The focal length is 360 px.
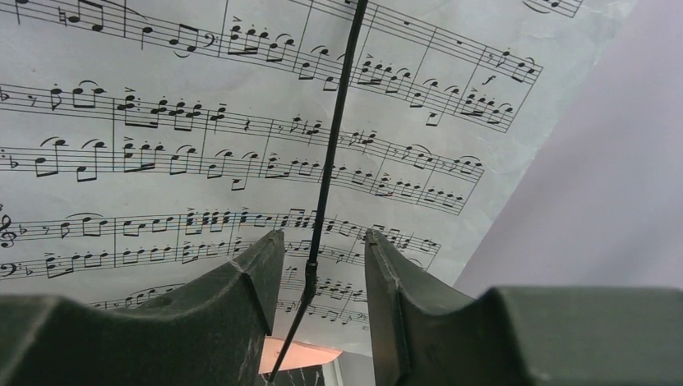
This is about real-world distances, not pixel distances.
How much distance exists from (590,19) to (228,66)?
0.410 feet

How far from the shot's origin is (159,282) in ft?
0.474

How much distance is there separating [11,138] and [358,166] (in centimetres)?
11.2

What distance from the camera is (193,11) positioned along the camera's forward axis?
95mm

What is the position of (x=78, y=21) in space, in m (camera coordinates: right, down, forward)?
(-0.066, -0.043, 0.088)

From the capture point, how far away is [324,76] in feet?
0.394

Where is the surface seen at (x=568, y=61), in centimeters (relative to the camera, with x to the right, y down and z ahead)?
(8.4, -4.9, 13.1)

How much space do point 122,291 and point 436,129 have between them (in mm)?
140

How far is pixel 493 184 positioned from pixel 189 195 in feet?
0.413

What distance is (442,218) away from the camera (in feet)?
0.541

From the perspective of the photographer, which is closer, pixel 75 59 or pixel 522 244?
pixel 75 59

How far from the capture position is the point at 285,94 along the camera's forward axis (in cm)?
12.0

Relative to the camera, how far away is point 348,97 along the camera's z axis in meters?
0.128

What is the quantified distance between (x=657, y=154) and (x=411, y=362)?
0.391m

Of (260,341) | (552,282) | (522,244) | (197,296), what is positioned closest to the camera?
(197,296)

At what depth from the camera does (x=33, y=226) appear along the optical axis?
0.109m

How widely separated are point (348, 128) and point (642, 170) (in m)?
0.344

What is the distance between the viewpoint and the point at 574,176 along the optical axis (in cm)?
38.8

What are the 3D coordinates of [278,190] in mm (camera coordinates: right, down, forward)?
(-26, -1, 146)

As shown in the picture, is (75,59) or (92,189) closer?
(75,59)

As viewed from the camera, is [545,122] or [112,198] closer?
[112,198]

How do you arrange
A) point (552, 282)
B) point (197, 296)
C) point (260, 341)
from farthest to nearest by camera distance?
1. point (552, 282)
2. point (260, 341)
3. point (197, 296)

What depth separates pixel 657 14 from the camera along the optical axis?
0.345 meters
